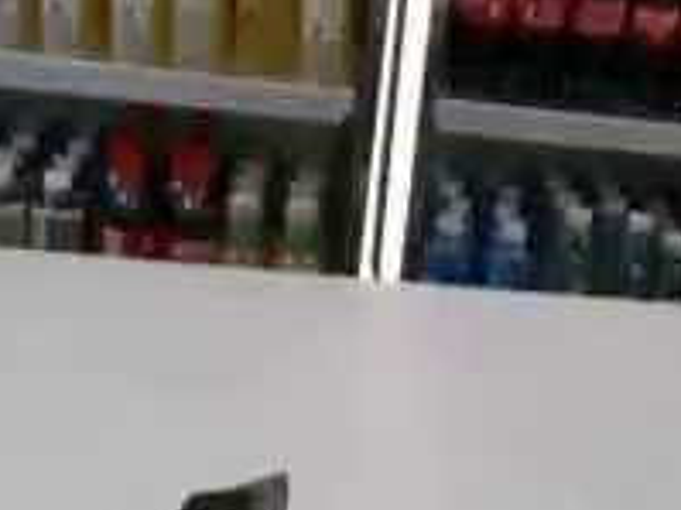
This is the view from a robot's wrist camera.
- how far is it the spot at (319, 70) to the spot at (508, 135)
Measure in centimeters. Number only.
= 23.4
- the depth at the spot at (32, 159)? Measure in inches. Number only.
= 56.7
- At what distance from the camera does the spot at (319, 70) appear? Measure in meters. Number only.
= 1.318
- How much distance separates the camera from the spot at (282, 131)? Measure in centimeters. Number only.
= 153.2
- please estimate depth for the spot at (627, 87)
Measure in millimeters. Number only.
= 1347
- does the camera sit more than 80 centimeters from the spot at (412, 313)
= No
